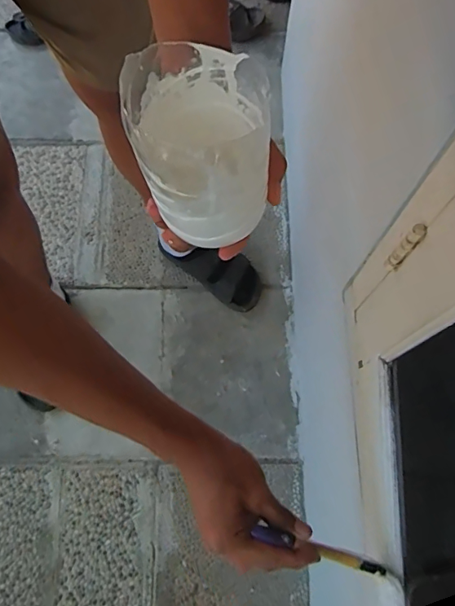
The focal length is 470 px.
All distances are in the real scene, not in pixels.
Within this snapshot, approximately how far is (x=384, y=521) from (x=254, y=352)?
629mm

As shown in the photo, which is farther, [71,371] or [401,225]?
[401,225]

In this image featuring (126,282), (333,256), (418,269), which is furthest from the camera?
(126,282)

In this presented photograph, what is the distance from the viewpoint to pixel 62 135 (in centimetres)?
127.1

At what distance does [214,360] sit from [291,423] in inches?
8.77

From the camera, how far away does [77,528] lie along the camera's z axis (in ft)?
3.178

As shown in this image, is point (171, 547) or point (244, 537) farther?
point (171, 547)

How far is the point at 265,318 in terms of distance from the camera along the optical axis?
1.116 metres

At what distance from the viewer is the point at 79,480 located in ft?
3.269

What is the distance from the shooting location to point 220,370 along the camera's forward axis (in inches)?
42.44

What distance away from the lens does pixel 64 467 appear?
3.295ft

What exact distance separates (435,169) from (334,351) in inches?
27.39

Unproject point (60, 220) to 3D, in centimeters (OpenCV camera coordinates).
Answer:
(-42.2, -20.9, 118.6)

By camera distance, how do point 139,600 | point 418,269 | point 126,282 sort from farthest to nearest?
point 126,282
point 139,600
point 418,269

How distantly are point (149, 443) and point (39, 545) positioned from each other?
0.748m

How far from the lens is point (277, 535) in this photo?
1.340 feet

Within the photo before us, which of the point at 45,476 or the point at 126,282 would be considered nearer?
the point at 45,476

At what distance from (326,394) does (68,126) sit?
975 mm

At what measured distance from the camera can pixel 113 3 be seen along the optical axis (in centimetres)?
51.4

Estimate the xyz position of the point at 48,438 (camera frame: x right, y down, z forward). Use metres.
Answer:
(-0.389, 0.295, 1.018)

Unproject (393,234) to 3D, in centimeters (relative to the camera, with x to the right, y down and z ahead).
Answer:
(16.7, -6.9, 47.2)

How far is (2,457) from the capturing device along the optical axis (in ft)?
3.332

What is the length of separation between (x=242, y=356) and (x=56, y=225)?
0.572 meters
